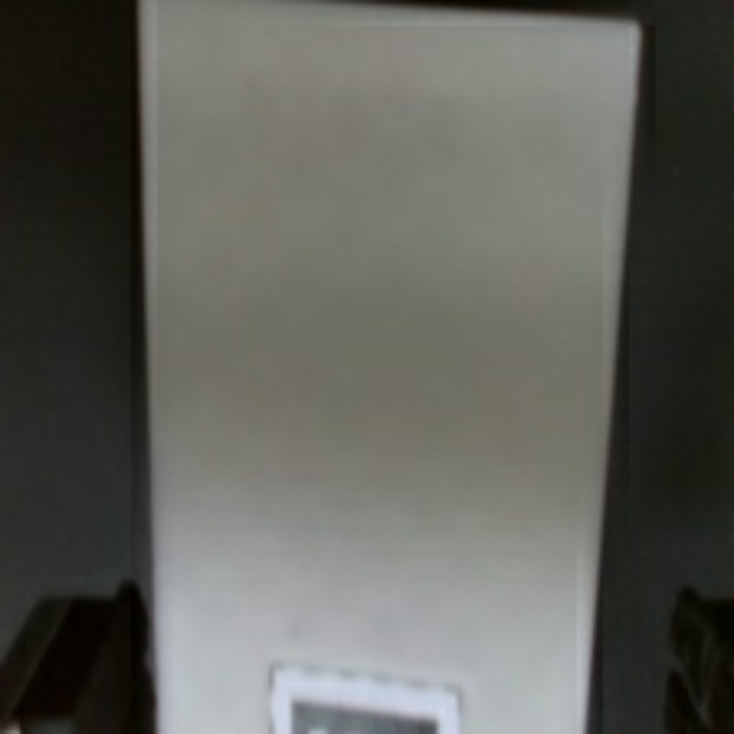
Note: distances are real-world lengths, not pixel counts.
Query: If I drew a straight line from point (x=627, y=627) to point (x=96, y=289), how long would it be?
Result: around 10.6 centimeters
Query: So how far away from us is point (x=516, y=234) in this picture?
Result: around 6.3 centimeters
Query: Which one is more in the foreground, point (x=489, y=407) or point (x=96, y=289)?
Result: point (x=489, y=407)
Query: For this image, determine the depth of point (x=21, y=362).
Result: around 10.0 centimeters
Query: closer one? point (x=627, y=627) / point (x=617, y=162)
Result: point (x=617, y=162)
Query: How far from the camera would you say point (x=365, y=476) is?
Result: around 6.8 centimeters
